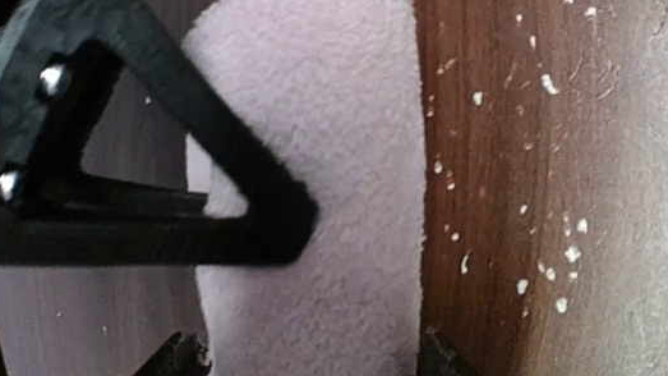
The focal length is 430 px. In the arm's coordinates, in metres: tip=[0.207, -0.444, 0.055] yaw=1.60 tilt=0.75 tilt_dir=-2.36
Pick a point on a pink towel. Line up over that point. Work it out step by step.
Pink towel: at (318, 320)
Going straight down, the gripper lands at: (311, 354)
Error right in the picture ≈ 0.000 m
Error up in the picture ≈ 0.008 m
Picture right, in the arm's axes = (cos(yaw), sin(yaw)) = (cos(1.60), sin(1.60)) = (-0.029, 1.000)
Picture up, in the arm's axes = (-sin(yaw), cos(yaw)) = (-1.000, -0.029)
Move = error right × picture right + error up × picture up = 0.000 × (-0.029, 1.000) + 0.008 × (-1.000, -0.029) = (-0.008, 0.000) m
Goal = tip + move = (0.207, -0.444) + (-0.008, 0.000) = (0.199, -0.444) m
Distance to move = √((-0.008)² + 0.000²) = 0.008 m
Lined up already (within 0.02 m)? 0.008 < 0.02, so yes
